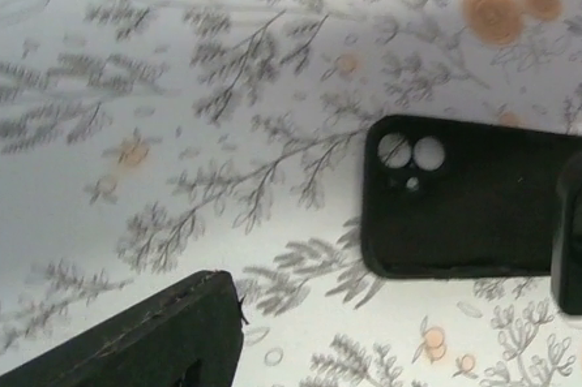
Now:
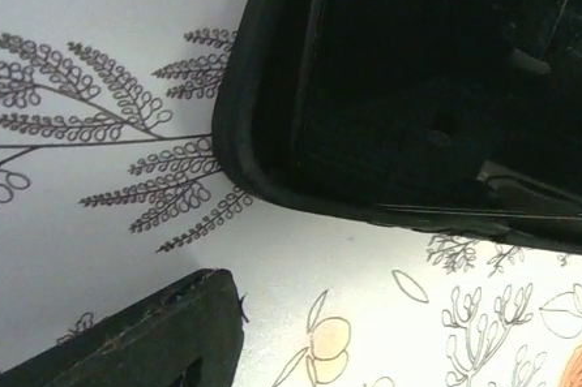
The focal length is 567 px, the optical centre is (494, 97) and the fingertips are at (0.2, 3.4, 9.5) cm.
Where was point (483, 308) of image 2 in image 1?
[517, 316]
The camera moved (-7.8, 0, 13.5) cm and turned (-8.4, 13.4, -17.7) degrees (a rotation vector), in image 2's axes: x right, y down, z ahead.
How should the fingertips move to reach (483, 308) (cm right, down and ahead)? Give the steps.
Same point in image 1: (517, 316)
Lens distortion: small
Corrected for the turn = (517, 316) rotated by (8.4, -13.4, 17.7) degrees = (332, 207)
Shift in x = 332 − 483 = -151 px
Pixels from centre = 332 − 494 = -162 px
Depth = (focal length × move right − pixels from centre × move ahead) / shift = (567 × (-7.8) − (-162) × 13.5) / (-151) = (-4422.6 − (-2187)) / (-151) = -2235.6 / (-151) = 14.8 cm
Right of the camera = (x − centre x) × depth / focal length = (483 − 494) × 14.8 / 567 = -0.3 cm
Down from the camera = (y − centre y) × depth / focal length = (308 − 97) × 14.8 / 567 = 5.5 cm
From the fingertips = (right, down, depth) − fingertips = (-0.3, 5.5, 14.8) − (0.2, 3.4, 9.5) = (-0.5, 2.1, 5.3) cm
Would closing now pinch that exact spot? no
